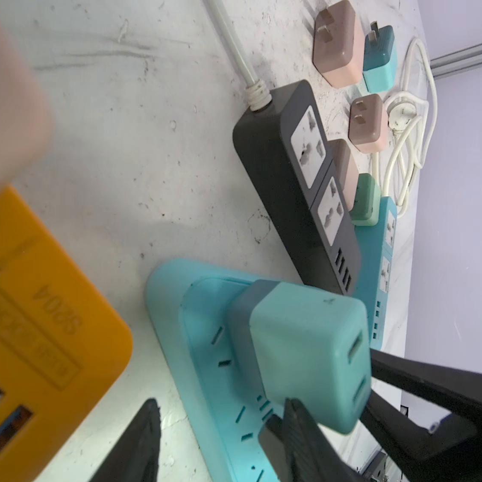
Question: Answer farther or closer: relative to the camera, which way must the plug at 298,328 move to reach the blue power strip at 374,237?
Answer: farther

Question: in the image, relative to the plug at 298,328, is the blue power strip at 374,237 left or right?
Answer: right

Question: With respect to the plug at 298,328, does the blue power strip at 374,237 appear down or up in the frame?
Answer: up

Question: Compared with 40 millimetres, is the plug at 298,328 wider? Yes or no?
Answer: yes

